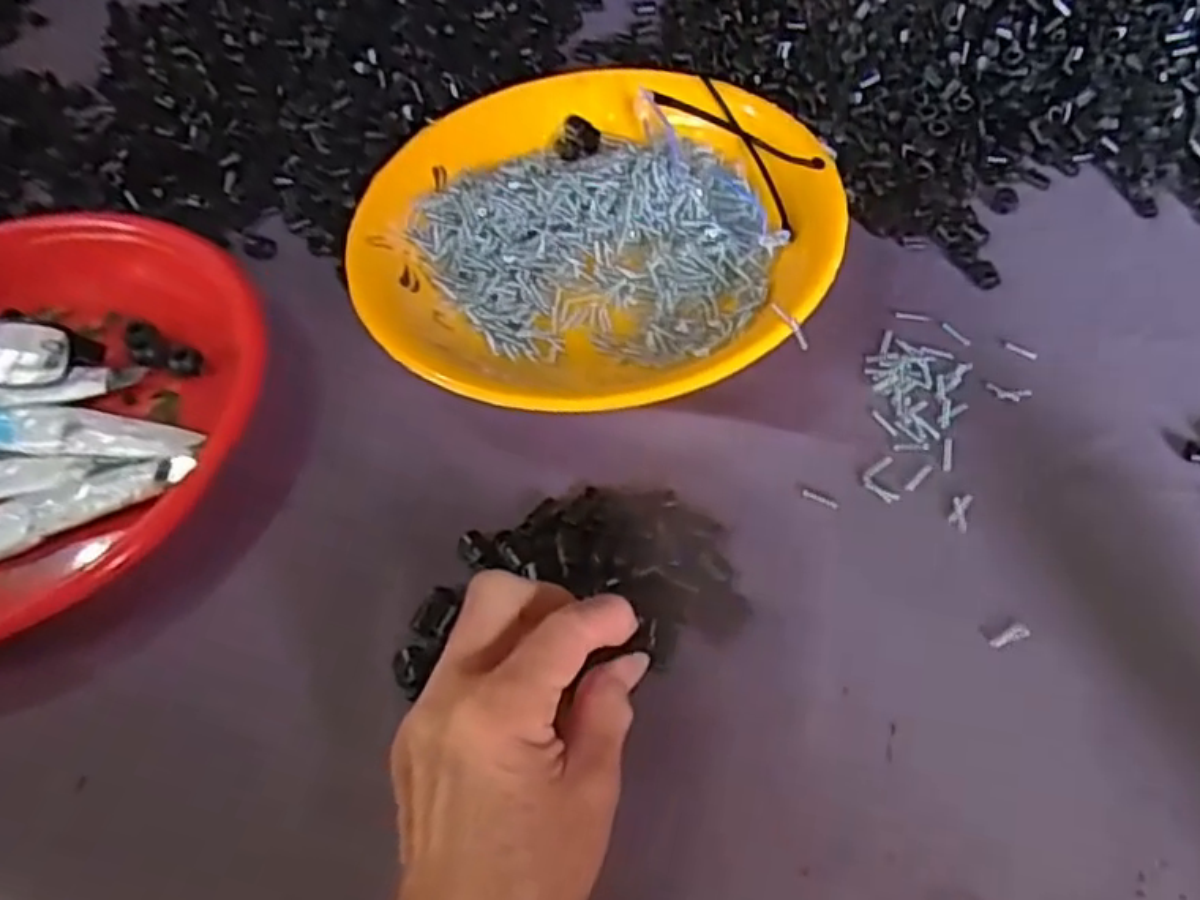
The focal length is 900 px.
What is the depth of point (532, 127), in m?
0.45
